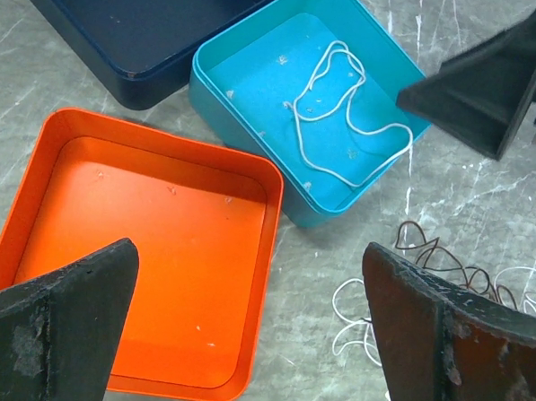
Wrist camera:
(1) Need to move the gripper toward the orange tray at (x=124, y=180) — which way sideways should it go?
Solution: Left.
(2) Spatially speaking, is the dark blue tray at (x=135, y=27) on the right-hand side of the gripper? Answer yes or no.
Solution: No.
(3) To head to the dark blue tray at (x=135, y=27), should the orange tray at (x=124, y=180) move down or up in the image?
Solution: Up.
